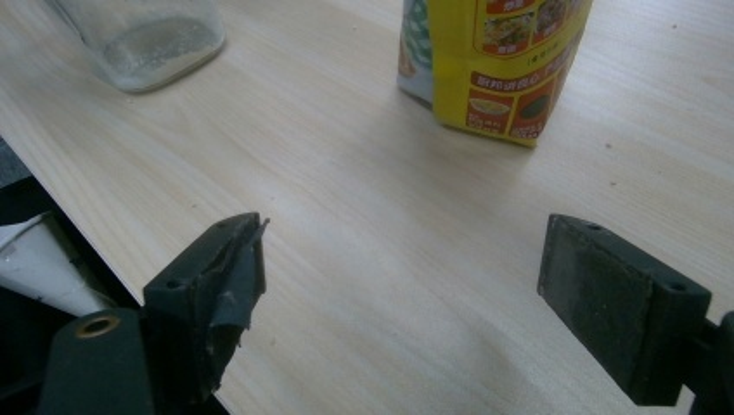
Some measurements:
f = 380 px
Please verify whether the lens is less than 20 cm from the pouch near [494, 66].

Yep.

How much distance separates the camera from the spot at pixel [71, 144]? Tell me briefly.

Looks like 19.4 cm.

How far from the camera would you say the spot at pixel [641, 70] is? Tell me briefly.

Approximately 18.7 cm.

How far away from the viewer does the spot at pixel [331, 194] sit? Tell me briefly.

That's 16.2 cm.

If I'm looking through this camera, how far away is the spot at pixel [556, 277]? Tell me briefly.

It's 8.8 cm away.

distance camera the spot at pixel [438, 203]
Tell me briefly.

Depth: 15.5 cm.

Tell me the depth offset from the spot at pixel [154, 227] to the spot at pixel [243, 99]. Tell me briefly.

About 3.9 cm further away.

